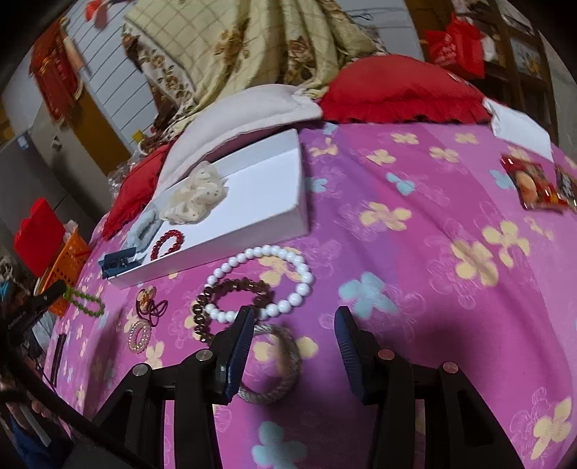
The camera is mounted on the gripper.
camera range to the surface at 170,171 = 42.9 centimeters
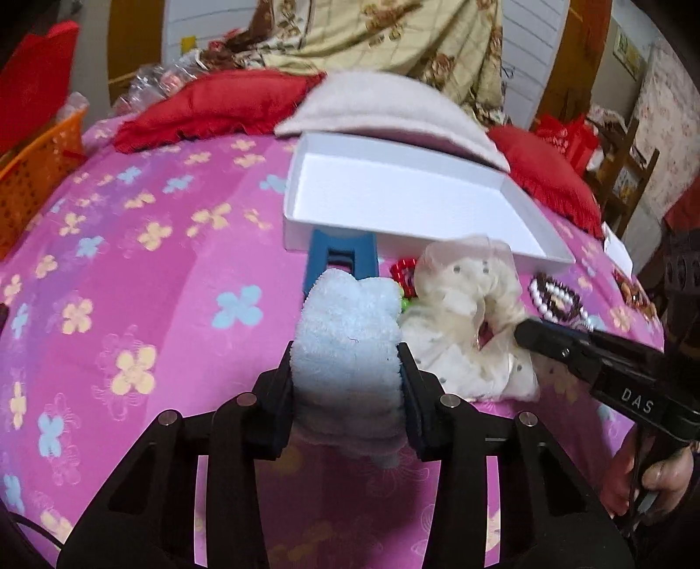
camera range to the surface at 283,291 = 18.9 centimeters
